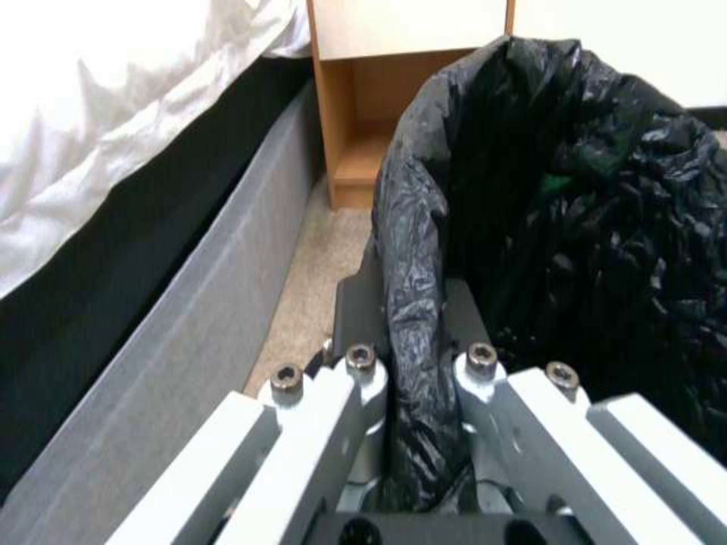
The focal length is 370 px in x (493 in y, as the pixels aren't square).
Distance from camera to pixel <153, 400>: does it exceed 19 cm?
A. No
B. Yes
B.
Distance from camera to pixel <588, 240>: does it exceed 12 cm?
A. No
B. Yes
B.
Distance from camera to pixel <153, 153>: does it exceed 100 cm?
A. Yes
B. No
B.
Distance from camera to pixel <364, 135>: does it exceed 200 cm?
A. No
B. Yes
A.
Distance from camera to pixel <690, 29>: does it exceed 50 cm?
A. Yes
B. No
A.
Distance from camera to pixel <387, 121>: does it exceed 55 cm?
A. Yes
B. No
A.
